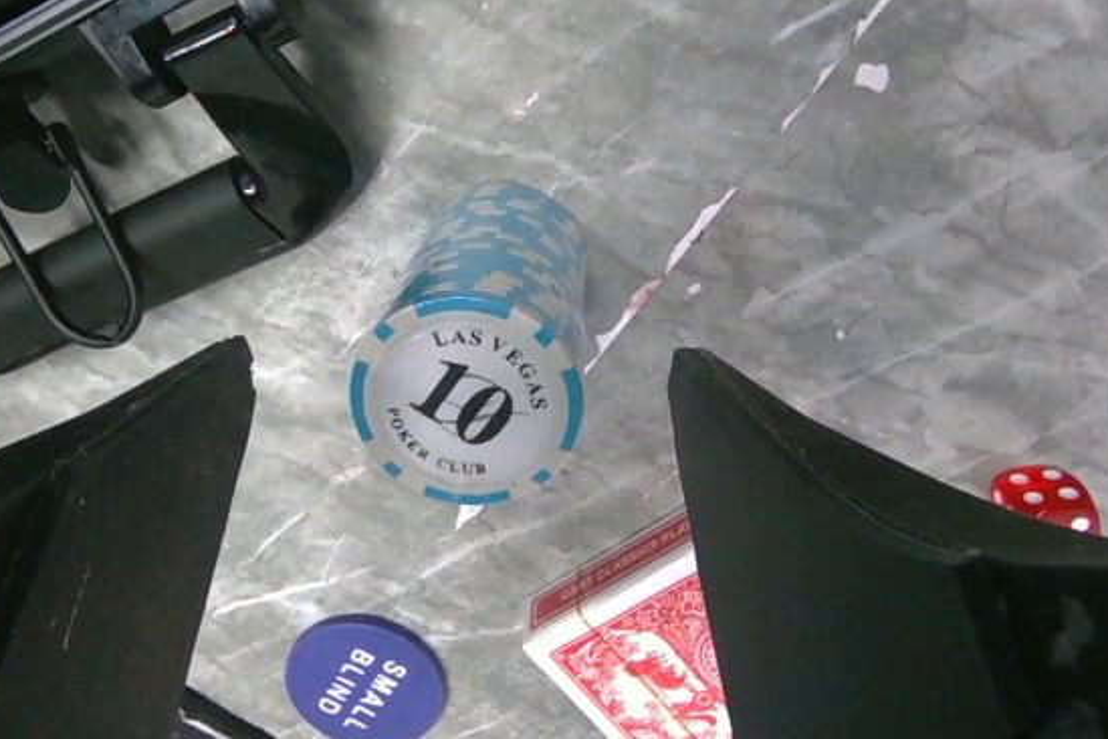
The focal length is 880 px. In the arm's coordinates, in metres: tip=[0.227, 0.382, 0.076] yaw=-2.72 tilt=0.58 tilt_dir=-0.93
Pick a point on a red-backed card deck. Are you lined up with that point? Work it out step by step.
Red-backed card deck: pixel (620, 632)
Spot straight below the gripper: (456, 360)
Error right in the image: about 0.033 m
Error up in the image: about -0.096 m
Image right, in the arm's axes = (cos(yaw), sin(yaw)) = (cos(-2.72), sin(-2.72)) = (-0.912, -0.409)
Image up, in the arm's axes = (-sin(yaw), cos(yaw)) = (0.409, -0.912)
Move = error right * image right + error up * image up = 0.033 * (-0.912, -0.409) + (-0.096) * (0.409, -0.912) = (-0.069, 0.074) m
New position = tip + move = (0.227, 0.382) + (-0.069, 0.074) = (0.158, 0.456) m
Distance to move = sqrt((-0.069)^2 + 0.074^2) = 0.101 m
Lined up (within 0.02 m)? 0.101 >= 0.02, so no
